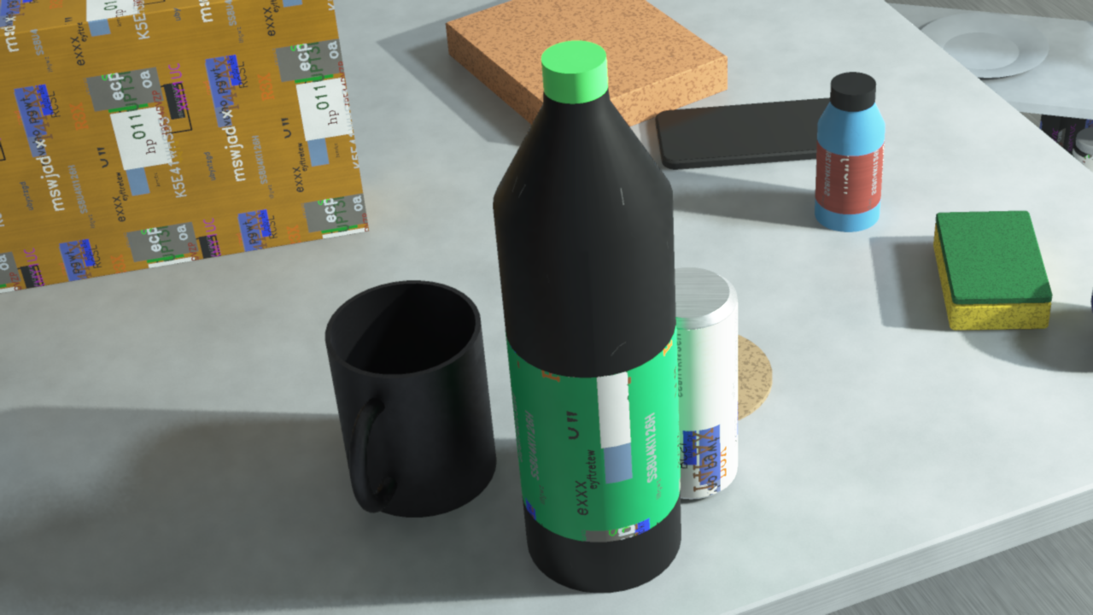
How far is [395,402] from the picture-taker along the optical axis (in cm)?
96.1

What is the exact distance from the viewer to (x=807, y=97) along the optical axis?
135.0 cm

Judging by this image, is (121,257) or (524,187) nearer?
(524,187)

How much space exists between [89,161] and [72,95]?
5.2cm

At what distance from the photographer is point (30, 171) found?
3.818ft

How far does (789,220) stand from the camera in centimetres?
122.4

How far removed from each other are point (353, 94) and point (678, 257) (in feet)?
1.13

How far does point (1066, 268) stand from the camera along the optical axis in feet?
3.81

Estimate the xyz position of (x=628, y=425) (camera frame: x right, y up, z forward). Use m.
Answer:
(0.042, -0.060, 0.888)

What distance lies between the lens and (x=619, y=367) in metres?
0.86

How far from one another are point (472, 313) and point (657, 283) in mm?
177

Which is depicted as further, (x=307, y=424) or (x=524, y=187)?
(x=307, y=424)

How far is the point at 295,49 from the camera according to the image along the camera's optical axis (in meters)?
1.15

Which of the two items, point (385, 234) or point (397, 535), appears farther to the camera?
point (385, 234)

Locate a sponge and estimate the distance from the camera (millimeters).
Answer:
[991,271], 1118 millimeters

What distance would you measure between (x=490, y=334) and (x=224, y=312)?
18.6 cm

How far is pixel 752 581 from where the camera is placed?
95.9cm

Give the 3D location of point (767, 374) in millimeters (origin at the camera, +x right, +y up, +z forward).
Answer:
(137, -42, 1089)
